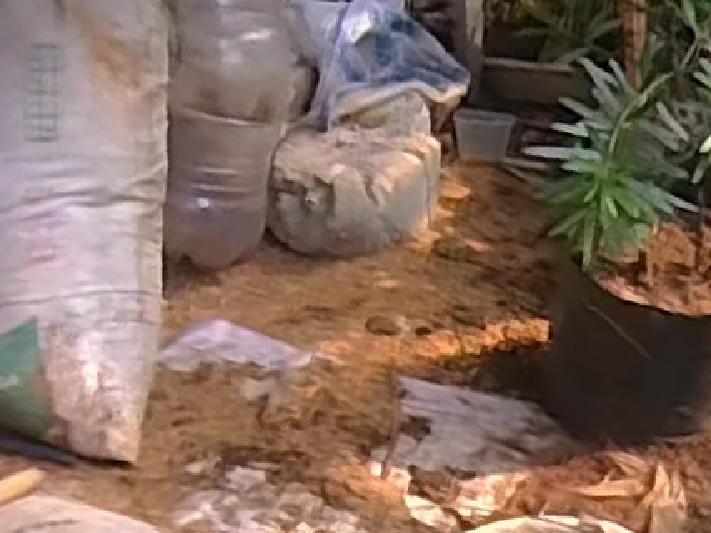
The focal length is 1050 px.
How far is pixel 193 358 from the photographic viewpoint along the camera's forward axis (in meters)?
1.496

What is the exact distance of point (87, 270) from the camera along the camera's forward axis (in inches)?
52.59

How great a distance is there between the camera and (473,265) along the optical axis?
5.169 feet

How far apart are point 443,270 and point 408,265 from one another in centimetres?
5.8

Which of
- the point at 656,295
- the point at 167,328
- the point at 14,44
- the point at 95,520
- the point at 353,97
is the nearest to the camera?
the point at 95,520

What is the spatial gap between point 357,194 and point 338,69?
0.921 ft

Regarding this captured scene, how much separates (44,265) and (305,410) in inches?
14.18

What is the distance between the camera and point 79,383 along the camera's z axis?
1.296 m

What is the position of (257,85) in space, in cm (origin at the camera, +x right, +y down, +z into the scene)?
(-14.2, -26.3, 159.5)

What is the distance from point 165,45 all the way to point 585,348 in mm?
656

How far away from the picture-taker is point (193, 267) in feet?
5.429

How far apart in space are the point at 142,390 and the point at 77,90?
36.9cm

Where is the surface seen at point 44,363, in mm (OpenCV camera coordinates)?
(-376, 121, 1296)

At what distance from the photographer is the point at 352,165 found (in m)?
1.630

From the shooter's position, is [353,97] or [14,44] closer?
[14,44]

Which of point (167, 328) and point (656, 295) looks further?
point (167, 328)

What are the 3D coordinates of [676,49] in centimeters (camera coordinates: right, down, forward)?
(30.9, -20.7, 100.7)

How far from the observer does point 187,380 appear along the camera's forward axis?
143.2 centimetres

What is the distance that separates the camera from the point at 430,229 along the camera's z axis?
66.63 inches

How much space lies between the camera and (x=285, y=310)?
5.501 ft

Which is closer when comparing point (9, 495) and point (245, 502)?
point (9, 495)

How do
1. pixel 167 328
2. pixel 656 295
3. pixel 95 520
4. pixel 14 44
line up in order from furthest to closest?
1. pixel 167 328
2. pixel 14 44
3. pixel 656 295
4. pixel 95 520

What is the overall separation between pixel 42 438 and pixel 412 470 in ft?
1.509
